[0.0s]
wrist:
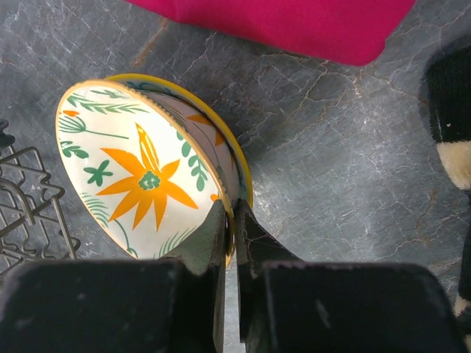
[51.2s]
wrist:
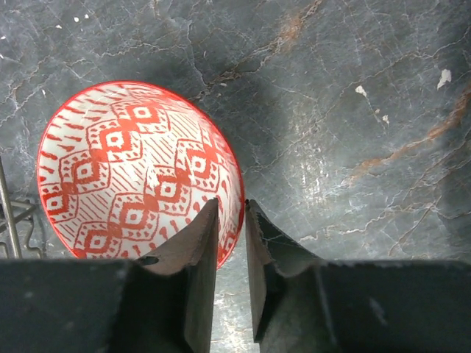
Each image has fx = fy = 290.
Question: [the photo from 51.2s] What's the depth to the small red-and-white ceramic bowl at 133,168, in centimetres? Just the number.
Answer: 17.0

